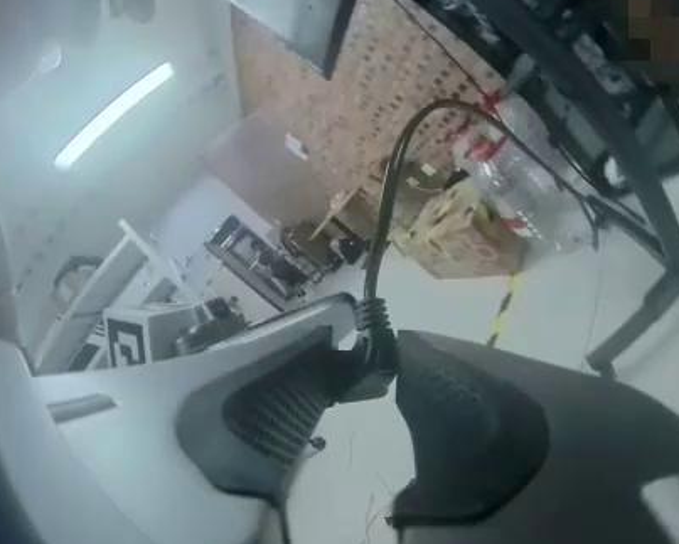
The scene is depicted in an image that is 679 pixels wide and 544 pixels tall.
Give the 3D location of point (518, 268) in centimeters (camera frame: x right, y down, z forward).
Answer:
(70.1, 1.7, 87.9)

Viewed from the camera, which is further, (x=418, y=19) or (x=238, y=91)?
(x=238, y=91)

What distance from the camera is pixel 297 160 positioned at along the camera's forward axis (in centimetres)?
276.3

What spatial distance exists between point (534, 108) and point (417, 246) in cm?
83.5

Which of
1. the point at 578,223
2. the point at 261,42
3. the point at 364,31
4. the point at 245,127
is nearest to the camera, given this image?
the point at 578,223

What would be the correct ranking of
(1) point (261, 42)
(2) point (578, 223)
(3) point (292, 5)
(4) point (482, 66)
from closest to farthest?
(3) point (292, 5) → (2) point (578, 223) → (4) point (482, 66) → (1) point (261, 42)

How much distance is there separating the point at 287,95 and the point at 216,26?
97.3cm

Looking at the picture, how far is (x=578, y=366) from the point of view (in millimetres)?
502

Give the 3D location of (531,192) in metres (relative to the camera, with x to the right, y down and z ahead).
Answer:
(0.659, -0.242, 0.699)

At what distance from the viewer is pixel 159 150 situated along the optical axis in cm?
242.1

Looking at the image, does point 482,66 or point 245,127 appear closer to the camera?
point 482,66

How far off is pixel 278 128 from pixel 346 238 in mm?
1677

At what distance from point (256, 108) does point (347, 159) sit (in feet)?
4.23

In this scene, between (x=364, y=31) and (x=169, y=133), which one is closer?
(x=364, y=31)

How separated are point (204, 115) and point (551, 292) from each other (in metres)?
3.53

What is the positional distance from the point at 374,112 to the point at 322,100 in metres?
0.50

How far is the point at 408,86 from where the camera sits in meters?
1.13

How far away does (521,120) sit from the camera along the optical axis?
0.72 metres

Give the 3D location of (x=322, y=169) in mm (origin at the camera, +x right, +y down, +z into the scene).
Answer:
(-199, -1102, 2601)

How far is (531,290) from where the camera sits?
0.78 meters

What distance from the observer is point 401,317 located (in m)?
1.56

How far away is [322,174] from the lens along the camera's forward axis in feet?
8.87

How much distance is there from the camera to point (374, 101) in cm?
137.9
